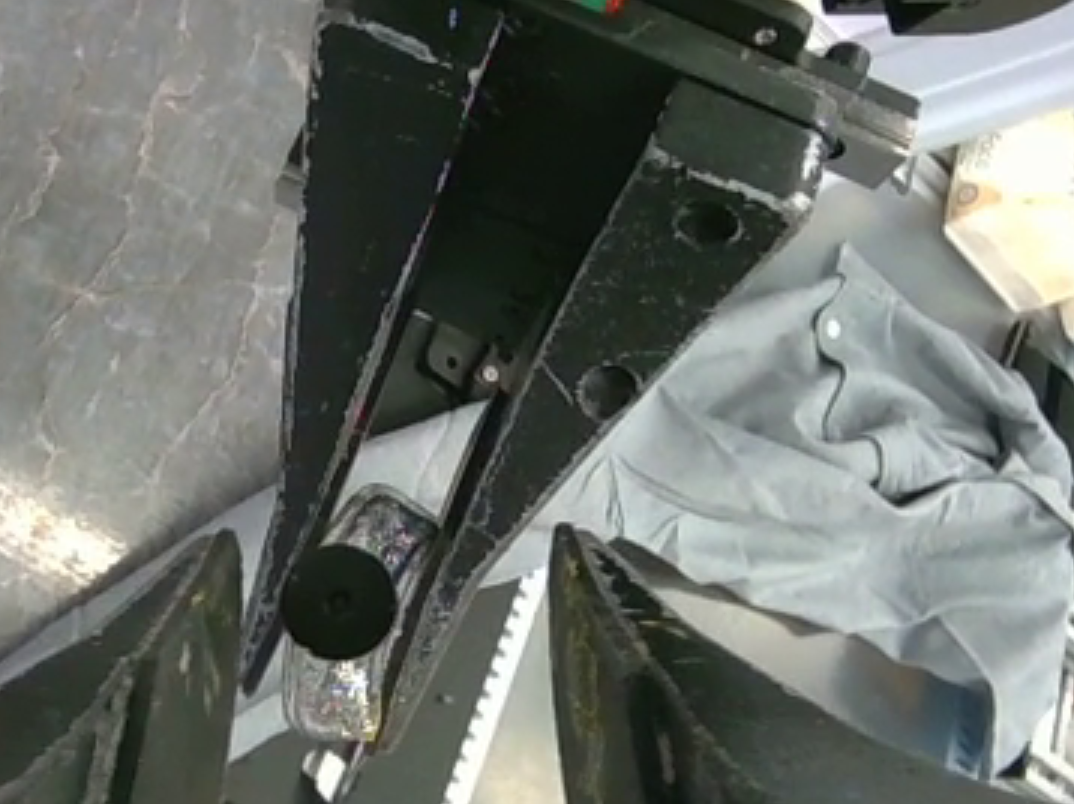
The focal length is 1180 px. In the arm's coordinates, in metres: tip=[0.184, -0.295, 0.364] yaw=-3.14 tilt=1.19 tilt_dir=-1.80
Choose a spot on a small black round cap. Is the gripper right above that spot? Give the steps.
Small black round cap: pixel (340, 592)
Spot straight below the gripper: (284, 570)
Error right in the image ≈ 0.008 m
Error up in the image ≈ -0.003 m
Image right, in the arm's axes = (cos(yaw), sin(yaw)) = (cos(-3.14), sin(-3.14)) = (-1.000, -0.002)
Image up, in the arm's axes = (-sin(yaw), cos(yaw)) = (0.002, -1.000)
Move = error right × image right + error up × image up = 0.008 × (-1.000, -0.002) + (-0.003) × (0.002, -1.000) = (-0.008, 0.003) m
Goal = tip + move = (0.184, -0.295) + (-0.008, 0.003) = (0.176, -0.292) m
Distance to move = √((-0.008)² + 0.003²) = 0.009 m
Lined up (within 0.02 m)? 0.009 < 0.02, so yes
